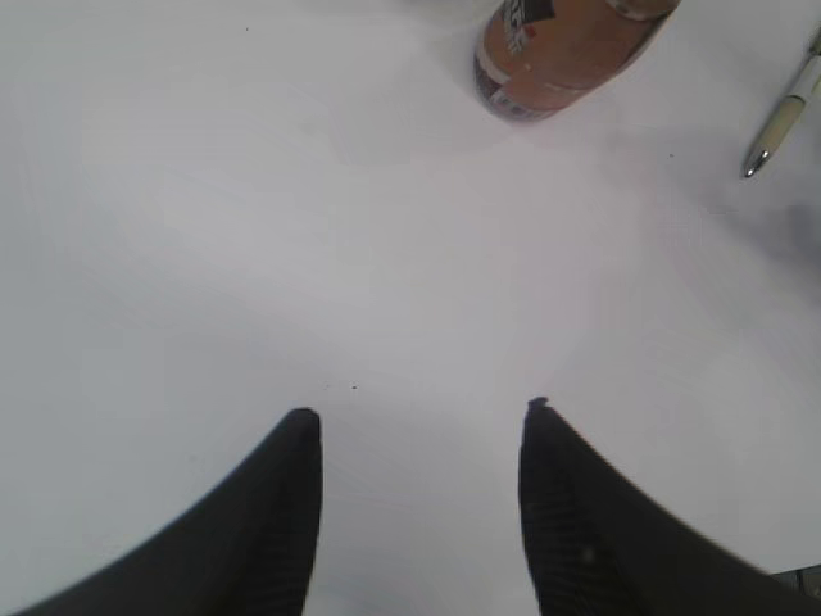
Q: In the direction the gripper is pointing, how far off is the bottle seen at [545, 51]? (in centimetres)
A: 16.9cm
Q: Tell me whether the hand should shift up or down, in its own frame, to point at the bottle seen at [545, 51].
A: Up
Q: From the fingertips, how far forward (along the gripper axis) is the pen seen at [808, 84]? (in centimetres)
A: 28.0cm
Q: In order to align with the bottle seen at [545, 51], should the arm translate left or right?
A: Right
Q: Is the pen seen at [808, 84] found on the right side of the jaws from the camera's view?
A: Yes
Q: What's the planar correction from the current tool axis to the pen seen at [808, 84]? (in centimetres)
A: Right by 22.3cm / up by 5.1cm
